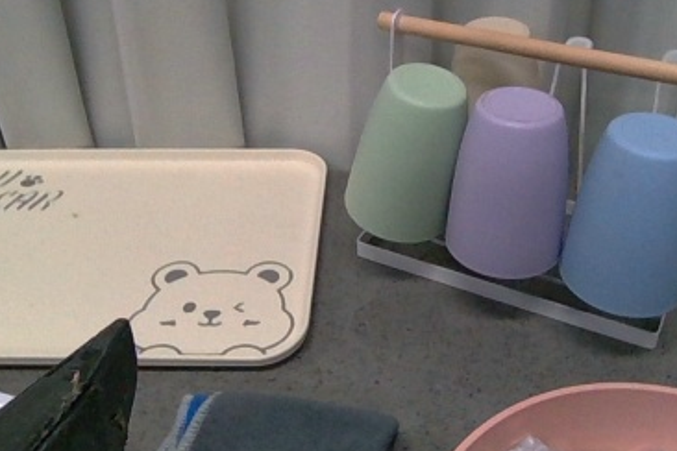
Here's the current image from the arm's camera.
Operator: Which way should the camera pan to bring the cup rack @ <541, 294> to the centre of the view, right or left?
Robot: right
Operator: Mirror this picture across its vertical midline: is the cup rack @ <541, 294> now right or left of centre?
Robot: left
